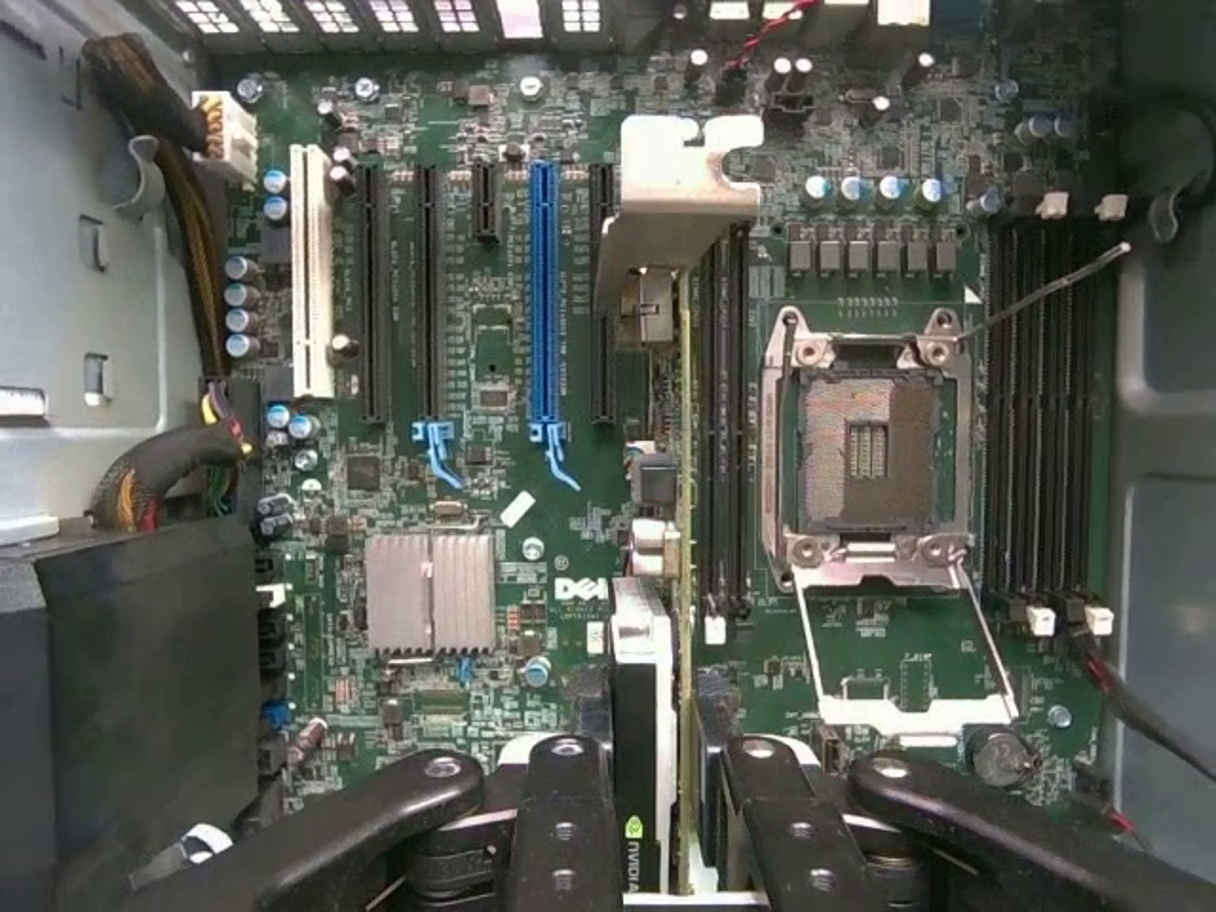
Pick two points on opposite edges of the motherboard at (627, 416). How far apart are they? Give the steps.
Physical span ≈ 30.6 cm
Edge pixels: (263, 427), (1106, 403)
Span in pixels = √((1106 − 263)² + (427 − 403)²) = 843 px
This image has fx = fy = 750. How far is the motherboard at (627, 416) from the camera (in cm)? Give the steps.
Depth = focal length × physical span / span in pixels = 750 × 30.6 / 843 = 27.2 cm
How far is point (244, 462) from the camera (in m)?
0.24
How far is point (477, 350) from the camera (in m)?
0.27
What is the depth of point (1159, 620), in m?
0.25
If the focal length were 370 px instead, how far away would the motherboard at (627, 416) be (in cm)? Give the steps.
Depth = focal length × physical span / span in pixels = 370 × 30.6 / 843 = 13.4 cm
